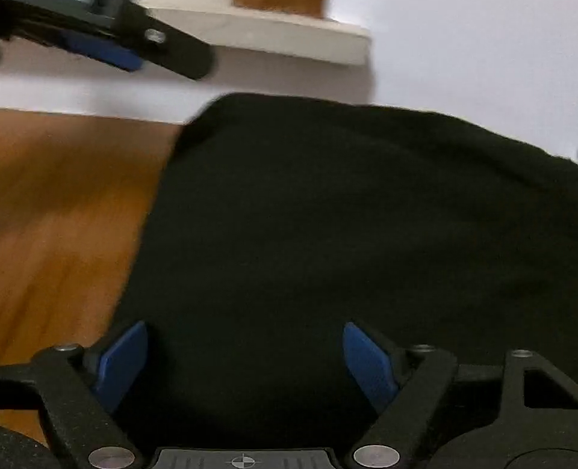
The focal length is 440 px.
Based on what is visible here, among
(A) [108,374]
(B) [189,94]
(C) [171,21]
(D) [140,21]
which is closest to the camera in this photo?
(A) [108,374]

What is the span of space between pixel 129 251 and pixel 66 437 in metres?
0.215

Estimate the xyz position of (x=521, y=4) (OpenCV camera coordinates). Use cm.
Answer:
(22.6, -21.2, 35.1)

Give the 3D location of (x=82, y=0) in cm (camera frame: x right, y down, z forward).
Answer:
(-8.0, -9.3, 14.9)

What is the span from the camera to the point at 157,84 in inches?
15.10

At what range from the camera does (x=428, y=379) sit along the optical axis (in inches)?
3.24

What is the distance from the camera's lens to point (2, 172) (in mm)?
296

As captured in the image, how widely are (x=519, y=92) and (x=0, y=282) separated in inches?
18.50

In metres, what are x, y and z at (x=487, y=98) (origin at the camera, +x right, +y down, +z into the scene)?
(0.199, -0.132, 0.406)

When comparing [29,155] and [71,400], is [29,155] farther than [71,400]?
Yes

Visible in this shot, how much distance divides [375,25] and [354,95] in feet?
0.224

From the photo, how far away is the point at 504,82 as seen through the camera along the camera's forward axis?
0.397 m

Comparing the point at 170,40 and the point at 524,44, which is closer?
the point at 170,40

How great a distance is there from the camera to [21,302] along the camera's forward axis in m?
0.214

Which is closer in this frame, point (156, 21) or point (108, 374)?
point (108, 374)

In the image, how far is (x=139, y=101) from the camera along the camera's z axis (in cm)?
39.0

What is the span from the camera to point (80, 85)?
37.5cm

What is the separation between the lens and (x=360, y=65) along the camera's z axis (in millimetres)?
384

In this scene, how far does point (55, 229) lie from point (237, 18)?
8.06 inches

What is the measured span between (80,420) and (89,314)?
6.77 inches

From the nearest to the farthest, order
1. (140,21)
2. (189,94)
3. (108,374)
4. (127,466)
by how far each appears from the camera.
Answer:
(127,466), (108,374), (140,21), (189,94)

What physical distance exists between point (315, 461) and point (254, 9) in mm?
354

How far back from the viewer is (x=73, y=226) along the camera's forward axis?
269mm
